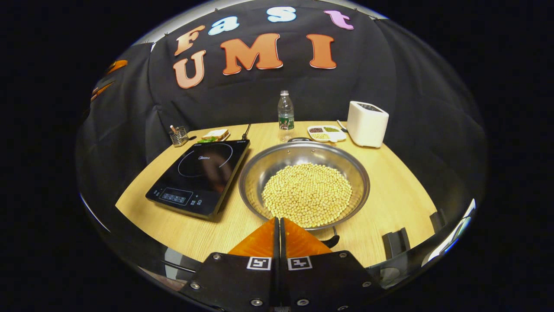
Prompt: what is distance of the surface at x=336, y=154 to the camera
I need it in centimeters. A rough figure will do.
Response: Close to 32 centimeters.

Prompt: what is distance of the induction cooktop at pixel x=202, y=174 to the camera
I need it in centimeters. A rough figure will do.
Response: Close to 30 centimeters.

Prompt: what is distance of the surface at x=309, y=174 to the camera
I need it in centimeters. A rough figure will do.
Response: Close to 32 centimeters.

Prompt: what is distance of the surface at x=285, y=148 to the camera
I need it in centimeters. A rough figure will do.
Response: Close to 35 centimeters.

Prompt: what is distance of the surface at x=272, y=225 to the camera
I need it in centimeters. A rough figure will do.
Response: Close to 12 centimeters.

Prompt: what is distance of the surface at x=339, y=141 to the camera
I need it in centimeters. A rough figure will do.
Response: Close to 50 centimeters.

